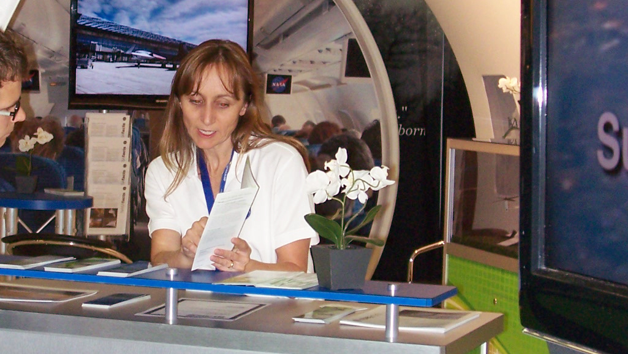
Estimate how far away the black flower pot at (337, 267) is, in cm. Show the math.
Edges: (310, 252), (371, 252)
Physical size ≈ 13.7 cm
Size in pixels = 371 - 310 = 61 px
Focal length ≈ 1080 px
Distance from the camera = focal length · physical size / size in pixels = 1080 · 13.7 / 61 = 242.6 cm
